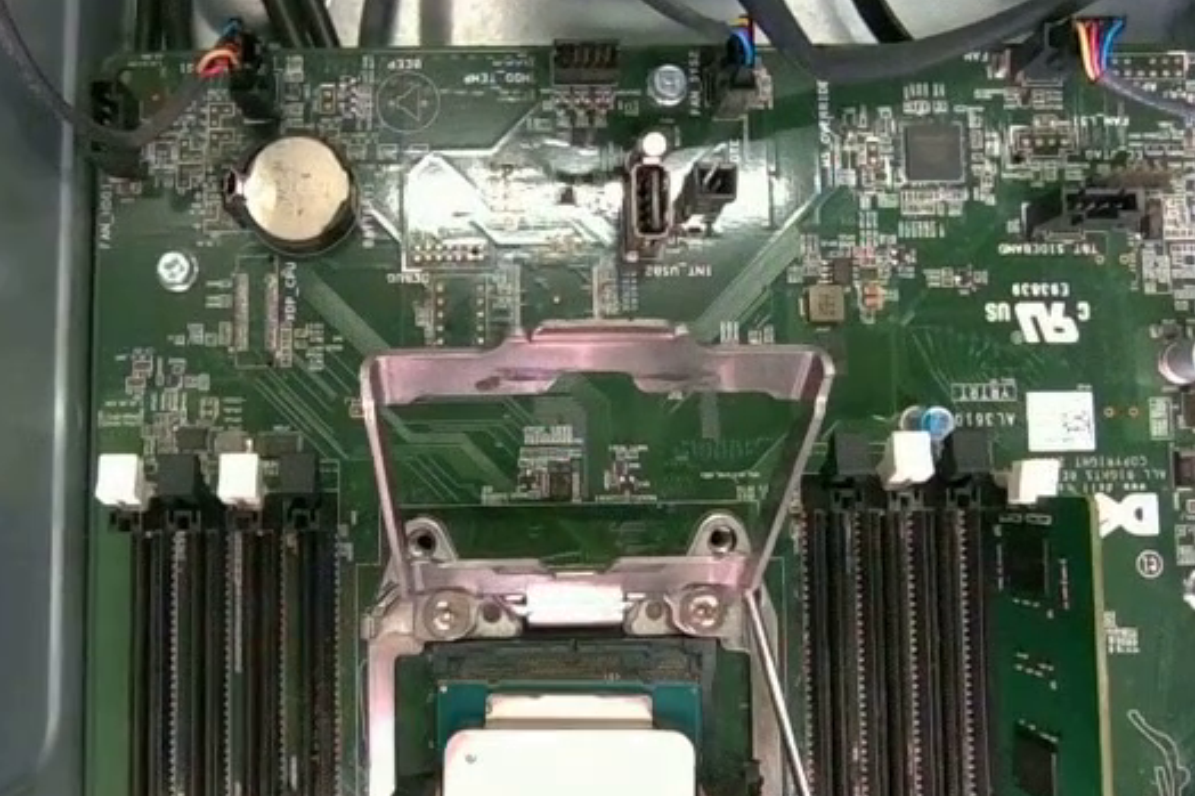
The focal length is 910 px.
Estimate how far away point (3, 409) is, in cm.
14.6
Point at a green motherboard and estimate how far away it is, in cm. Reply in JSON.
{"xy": [1004, 247], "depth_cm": 17.4}
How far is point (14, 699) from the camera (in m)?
0.148
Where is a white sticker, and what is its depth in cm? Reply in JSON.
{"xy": [1059, 418], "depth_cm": 17.2}
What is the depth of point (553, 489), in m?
0.170
